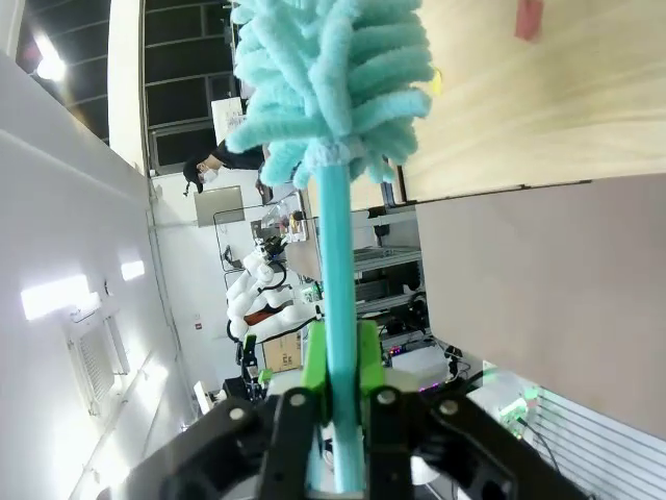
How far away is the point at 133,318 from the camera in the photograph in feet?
13.048

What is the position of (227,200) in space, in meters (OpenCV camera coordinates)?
(-1.622, -0.877, 5.584)

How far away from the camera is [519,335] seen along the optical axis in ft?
2.299

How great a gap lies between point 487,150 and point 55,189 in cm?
337.5

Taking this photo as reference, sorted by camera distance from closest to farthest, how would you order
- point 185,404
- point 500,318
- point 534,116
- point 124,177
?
1. point 534,116
2. point 500,318
3. point 124,177
4. point 185,404

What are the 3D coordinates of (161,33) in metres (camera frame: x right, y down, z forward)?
(-2.527, -3.306, 4.453)

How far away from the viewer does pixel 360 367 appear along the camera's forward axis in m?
0.121

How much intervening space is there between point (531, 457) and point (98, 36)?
235.16 inches

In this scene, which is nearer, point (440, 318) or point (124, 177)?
point (440, 318)

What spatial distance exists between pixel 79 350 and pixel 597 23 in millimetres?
3279

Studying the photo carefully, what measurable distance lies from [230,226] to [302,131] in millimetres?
5831

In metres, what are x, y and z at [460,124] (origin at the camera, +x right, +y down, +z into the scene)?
(0.102, -0.106, 0.275)

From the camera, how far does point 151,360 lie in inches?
166.97

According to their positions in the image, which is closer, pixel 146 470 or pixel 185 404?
pixel 146 470

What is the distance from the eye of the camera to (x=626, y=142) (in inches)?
5.65

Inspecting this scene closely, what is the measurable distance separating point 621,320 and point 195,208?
5.716 meters

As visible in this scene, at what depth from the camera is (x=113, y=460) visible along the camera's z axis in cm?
237.0

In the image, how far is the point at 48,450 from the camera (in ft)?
5.294

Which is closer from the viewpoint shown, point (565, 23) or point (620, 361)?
point (565, 23)

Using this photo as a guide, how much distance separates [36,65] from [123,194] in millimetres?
2076

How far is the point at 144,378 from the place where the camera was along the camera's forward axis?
3742 mm

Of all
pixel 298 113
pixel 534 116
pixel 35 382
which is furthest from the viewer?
pixel 35 382

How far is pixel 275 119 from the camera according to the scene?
109 millimetres
